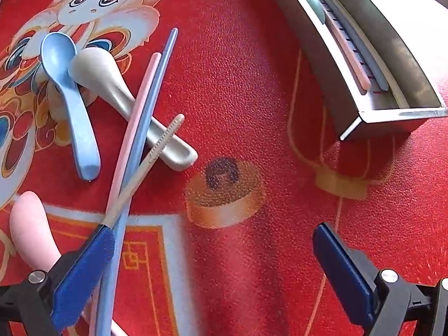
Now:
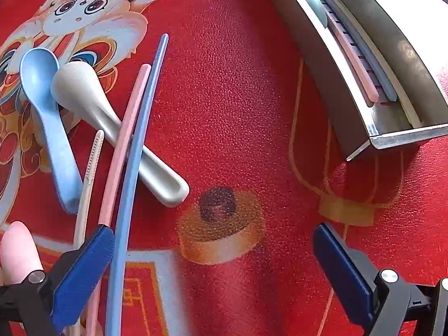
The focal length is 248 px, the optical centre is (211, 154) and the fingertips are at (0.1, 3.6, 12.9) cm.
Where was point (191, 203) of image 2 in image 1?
[198, 171]
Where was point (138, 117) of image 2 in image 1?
[148, 98]
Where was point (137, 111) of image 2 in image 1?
[148, 92]
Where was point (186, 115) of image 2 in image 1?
[194, 95]
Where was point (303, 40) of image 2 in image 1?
[302, 34]
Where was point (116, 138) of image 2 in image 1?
[130, 114]
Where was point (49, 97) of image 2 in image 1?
[67, 77]
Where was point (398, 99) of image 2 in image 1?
[390, 88]
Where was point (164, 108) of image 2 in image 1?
[175, 89]
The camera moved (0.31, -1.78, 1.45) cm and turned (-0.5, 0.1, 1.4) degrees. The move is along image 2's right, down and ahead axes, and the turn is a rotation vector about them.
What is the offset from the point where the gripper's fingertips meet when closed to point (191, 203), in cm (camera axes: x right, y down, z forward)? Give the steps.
In image 1: (198, 171)
Lens distortion: small
Corrected for the turn = (198, 171) rotated by (0.5, -0.1, -1.4) degrees = (198, 169)
Shift in y = 169 − 203 = -34 px
Pixels from centre = 169 − 154 = 15 px
Depth = (focal length × move down − pixels from centre × move ahead) / shift = (248 × (-1.78) − 15 × 1.45) / (-34) = (-441.44 − 21.75) / (-34) = -463.19 / (-34) = 13.6 cm
Right of the camera = (x − centre x) × depth / focal length = (191 − 211) × 13.6 / 248 = -1.1 cm
Down from the camera = (y − centre y) × depth / focal length = (203 − 154) × 13.6 / 248 = 2.7 cm
From the fingertips = (right, down, depth) − fingertips = (-1.1, 2.7, 13.6) − (0.1, 3.6, 12.9) = (-1.2, -0.9, 0.7) cm
Is that point where the fingertips would close? maybe
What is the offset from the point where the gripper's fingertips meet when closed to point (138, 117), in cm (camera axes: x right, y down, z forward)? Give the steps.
In image 1: (148, 98)
Lens distortion: too large to triangulate
Depth ≈ 14.2 cm
Right of the camera ≈ -4.4 cm
Down from the camera ≈ -2.2 cm
From the fingertips = (right, down, depth) − fingertips = (-4.4, -2.2, 14.2) − (0.1, 3.6, 12.9) = (-4.5, -5.8, 1.3) cm
Is that point where the fingertips would close? no
